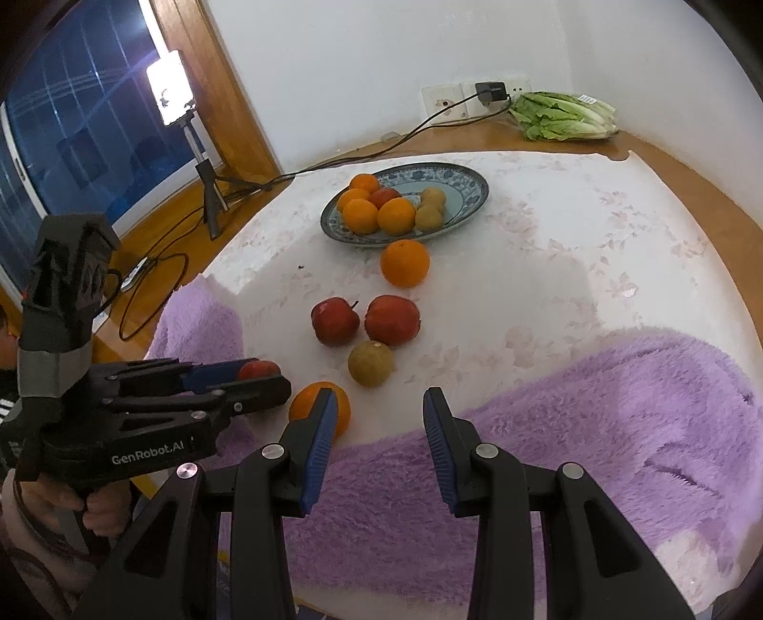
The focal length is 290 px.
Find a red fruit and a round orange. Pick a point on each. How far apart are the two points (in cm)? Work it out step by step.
Red fruit: at (393, 319), depth ≈ 16.9 cm
Round orange: at (404, 263), depth ≈ 19.9 cm
Difference in the image plane ≈ 4.0 cm
Depth difference = 19.9 - 16.9 = 3.0 cm
Total distance = sqrt(difference in the image plane^2 + depth difference^2) = sqrt(4.0^2 + 3.0^2) = 5.0 cm
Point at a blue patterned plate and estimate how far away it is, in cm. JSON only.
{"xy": [465, 188], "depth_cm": 28.3}
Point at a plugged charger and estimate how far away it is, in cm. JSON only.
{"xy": [489, 91], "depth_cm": 40.7}
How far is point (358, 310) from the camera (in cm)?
21.8
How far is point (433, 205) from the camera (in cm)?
23.4
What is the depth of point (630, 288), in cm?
15.7
